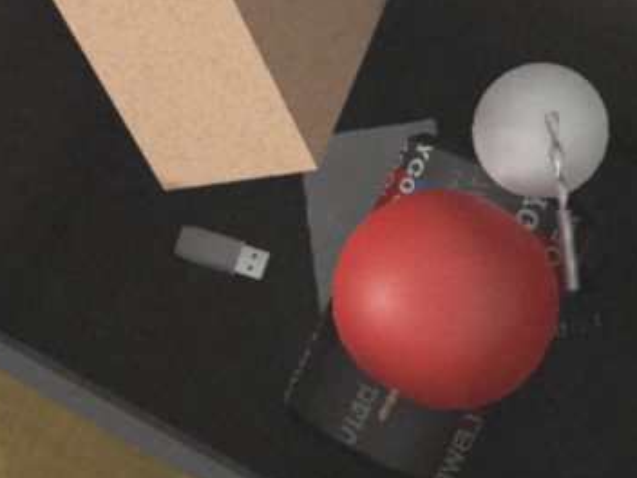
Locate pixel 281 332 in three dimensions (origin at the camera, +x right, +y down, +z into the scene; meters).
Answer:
(-0.015, 0.039, 0.633)

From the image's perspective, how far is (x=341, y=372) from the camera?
0.51m

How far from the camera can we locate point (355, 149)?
2.001ft

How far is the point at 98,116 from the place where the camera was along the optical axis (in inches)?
24.85

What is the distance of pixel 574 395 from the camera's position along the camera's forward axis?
2.004 ft

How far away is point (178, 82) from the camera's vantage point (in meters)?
0.42

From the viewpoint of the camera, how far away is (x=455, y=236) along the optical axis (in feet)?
1.43

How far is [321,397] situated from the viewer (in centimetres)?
50.9

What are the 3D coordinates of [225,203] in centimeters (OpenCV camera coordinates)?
(-4.0, -1.5, 64.9)

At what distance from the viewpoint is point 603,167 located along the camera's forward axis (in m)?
0.63

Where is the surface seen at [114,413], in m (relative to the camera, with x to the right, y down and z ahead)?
(-0.055, 0.047, 0.412)

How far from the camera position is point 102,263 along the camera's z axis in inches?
25.61
